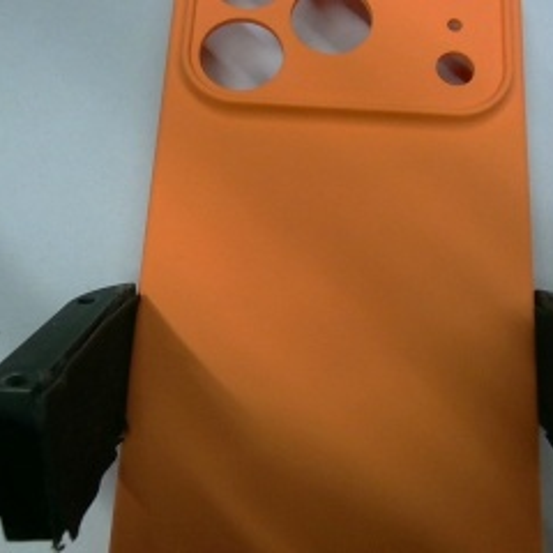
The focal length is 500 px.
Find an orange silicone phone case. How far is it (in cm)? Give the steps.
Pixel: (332, 429)
Edges: (141, 276), (531, 276)
Apparent size = 531 - 141 = 390 px
True size: about 6.6 cm
Distance from the camera = focal length * true size / apparent size = 500 * 6.6 / 390 = 8.5 cm
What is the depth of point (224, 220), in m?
0.086
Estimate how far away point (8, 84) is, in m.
0.116
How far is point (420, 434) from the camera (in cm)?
7.9
